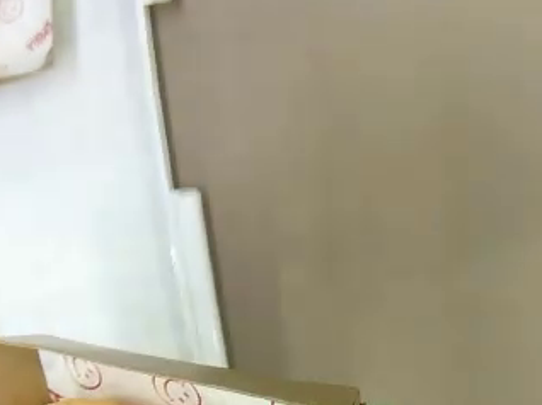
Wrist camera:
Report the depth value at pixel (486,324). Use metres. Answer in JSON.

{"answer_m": 0.353}

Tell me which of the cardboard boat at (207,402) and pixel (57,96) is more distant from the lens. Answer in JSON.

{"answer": "pixel (57,96)"}

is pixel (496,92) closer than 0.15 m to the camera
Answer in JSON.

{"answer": false}

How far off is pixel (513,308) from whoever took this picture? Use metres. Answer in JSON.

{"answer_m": 0.349}

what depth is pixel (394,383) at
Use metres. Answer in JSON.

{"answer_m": 0.368}

